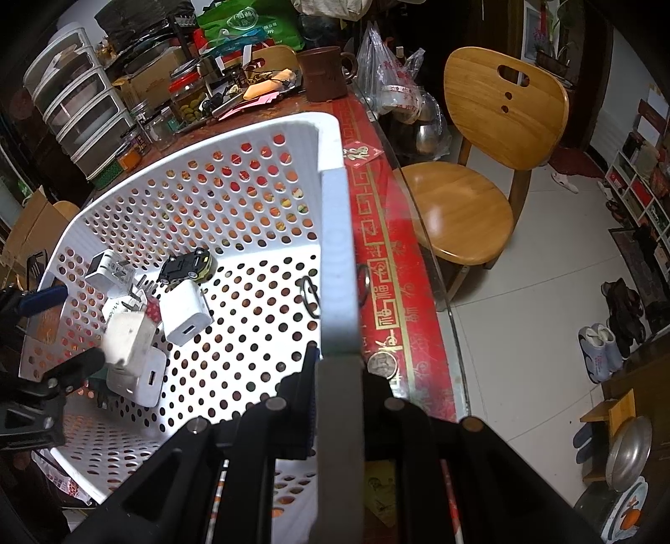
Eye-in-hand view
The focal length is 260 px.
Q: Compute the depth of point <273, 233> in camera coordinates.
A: It's roughly 22.0 centimetres from the lens.
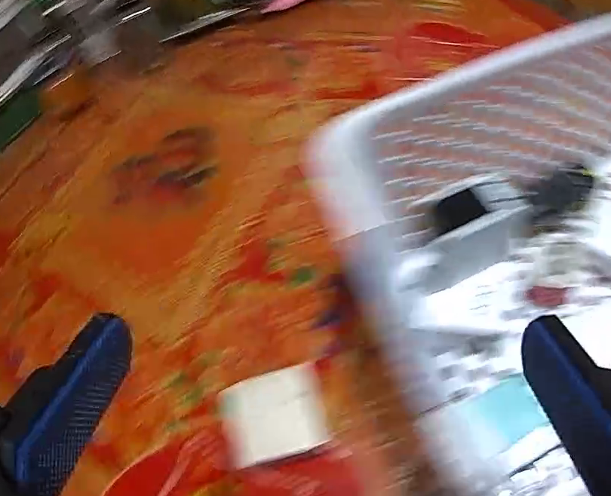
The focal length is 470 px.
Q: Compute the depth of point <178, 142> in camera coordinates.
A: It's roughly 45.0 centimetres from the lens.
